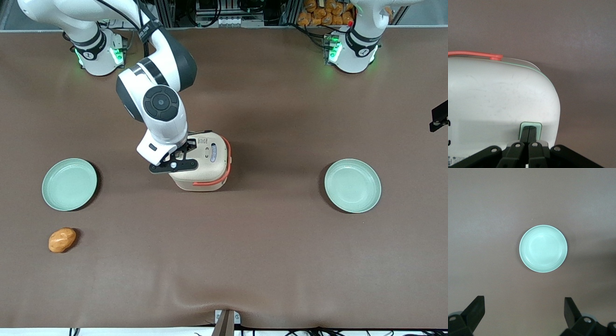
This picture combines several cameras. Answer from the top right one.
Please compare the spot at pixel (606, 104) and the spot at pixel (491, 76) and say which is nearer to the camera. The spot at pixel (491, 76), by the look of it.
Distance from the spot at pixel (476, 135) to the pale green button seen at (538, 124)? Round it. roughly 7 centimetres
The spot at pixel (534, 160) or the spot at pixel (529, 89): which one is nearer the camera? Closer: the spot at pixel (534, 160)
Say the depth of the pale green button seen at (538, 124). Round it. Its depth is about 15 centimetres.
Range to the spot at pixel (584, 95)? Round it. I'd say 34 centimetres.
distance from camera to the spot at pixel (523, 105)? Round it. I'd say 15 centimetres.
